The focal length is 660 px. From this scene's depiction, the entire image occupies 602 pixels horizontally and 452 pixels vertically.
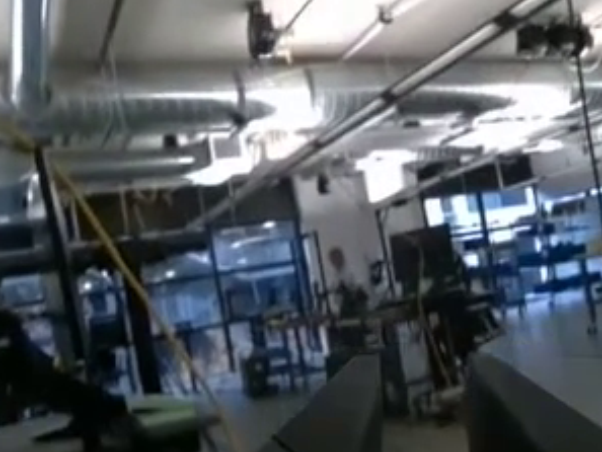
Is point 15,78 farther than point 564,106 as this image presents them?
No

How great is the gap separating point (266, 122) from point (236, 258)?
123.4 centimetres

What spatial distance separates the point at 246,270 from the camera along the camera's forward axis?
234.22 inches

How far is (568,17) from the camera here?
5.00 metres

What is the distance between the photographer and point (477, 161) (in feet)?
18.52

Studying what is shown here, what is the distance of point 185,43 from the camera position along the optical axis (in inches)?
203.93

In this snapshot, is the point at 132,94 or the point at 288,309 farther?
the point at 288,309

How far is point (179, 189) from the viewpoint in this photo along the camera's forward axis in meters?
6.21

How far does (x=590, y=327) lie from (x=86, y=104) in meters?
4.21

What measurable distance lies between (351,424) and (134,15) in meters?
4.95

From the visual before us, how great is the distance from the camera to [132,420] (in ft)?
3.07

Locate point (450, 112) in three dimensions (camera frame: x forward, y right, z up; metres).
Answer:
(5.641, 1.307, 0.980)

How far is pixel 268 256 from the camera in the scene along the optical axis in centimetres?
595.1

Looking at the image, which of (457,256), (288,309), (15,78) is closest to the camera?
(15,78)

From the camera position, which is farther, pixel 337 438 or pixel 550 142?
pixel 550 142

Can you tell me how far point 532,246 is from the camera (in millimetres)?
5210

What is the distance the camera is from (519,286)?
514.5 cm

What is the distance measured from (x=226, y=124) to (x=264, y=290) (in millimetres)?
1485

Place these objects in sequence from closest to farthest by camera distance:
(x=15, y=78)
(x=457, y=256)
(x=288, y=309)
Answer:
(x=15, y=78) < (x=457, y=256) < (x=288, y=309)

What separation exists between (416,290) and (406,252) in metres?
0.34

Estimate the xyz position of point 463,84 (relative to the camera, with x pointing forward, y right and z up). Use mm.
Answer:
(5412, 1355, 1176)

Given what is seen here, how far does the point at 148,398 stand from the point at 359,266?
451.3 centimetres

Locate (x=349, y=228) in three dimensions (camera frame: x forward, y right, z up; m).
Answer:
(5.887, 0.448, -0.024)
